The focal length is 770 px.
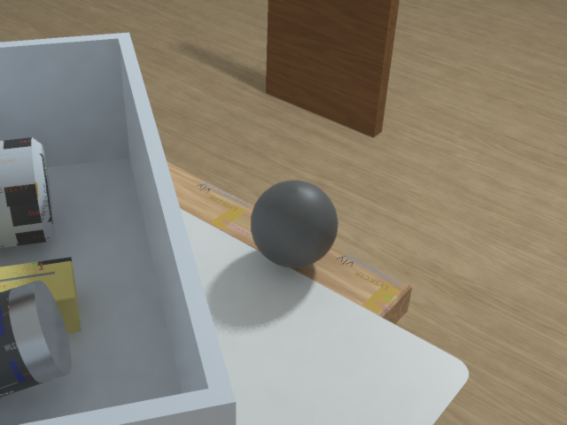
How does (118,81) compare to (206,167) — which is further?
(206,167)

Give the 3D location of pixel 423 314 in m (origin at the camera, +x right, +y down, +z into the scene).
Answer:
(0.295, 0.216, 1.620)

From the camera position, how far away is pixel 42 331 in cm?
42.2

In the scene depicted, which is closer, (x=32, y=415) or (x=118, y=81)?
(x=32, y=415)

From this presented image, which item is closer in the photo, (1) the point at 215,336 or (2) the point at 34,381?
(1) the point at 215,336

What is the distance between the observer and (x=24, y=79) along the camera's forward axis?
63.1 centimetres

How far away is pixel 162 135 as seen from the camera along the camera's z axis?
2155 mm

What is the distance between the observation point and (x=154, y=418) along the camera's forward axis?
0.33m

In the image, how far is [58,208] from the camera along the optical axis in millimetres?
637

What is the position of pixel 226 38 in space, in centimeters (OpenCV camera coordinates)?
(-20.1, -61.1, 269.2)

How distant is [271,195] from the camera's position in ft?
1.85

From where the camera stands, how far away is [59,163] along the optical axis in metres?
0.69

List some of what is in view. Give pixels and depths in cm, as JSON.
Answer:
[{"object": "ball", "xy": [294, 224], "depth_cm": 54.9}]

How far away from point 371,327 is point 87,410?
201mm

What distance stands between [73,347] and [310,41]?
5.790ft

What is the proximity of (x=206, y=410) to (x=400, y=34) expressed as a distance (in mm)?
2594

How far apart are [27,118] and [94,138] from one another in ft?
0.19

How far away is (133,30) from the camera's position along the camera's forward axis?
2.72m
